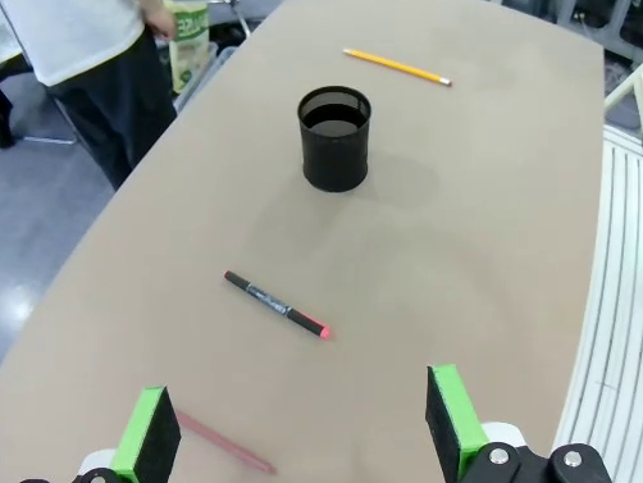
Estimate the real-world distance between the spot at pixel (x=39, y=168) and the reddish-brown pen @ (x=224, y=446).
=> 1980 millimetres
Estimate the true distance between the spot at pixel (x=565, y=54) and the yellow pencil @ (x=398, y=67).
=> 327 millimetres
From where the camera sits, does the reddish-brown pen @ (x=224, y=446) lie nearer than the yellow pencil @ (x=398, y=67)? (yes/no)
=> Yes
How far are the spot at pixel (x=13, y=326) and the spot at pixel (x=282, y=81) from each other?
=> 1489 millimetres
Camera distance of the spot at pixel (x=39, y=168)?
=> 1877 millimetres
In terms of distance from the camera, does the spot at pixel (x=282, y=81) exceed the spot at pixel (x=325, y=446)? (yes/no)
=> Yes
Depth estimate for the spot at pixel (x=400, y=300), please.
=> 493 millimetres
